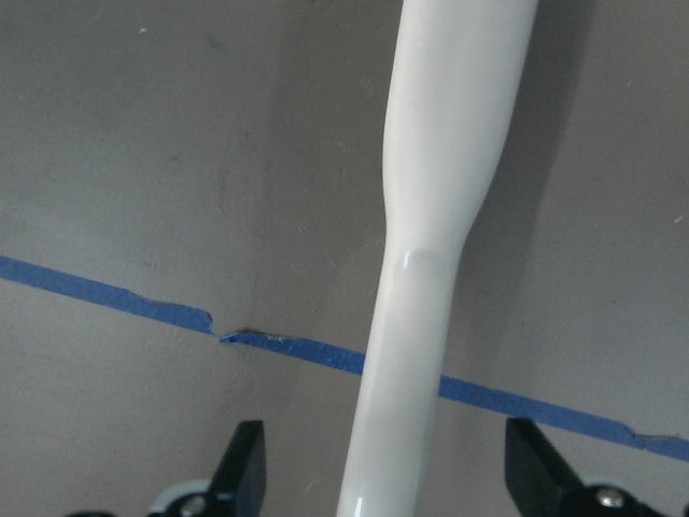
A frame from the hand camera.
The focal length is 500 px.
The z-distance from the camera to the point at 125,312 is 0.217 m.
The estimated depth of the point at 652,175 from the camera is 0.197 m.
The camera is separated from the point at 34,85 by 0.203 m.
The z-distance from the camera to the point at 519,472 is 0.138 m.
The depth of the point at 507,206 is 0.202 m.
Along the camera's viewing axis, the point at 57,112 is 0.204 m out.
From the point at 652,175 to the point at 507,206 it is 0.058 m.
The camera depth at the point at 94,494 is 0.234 m.
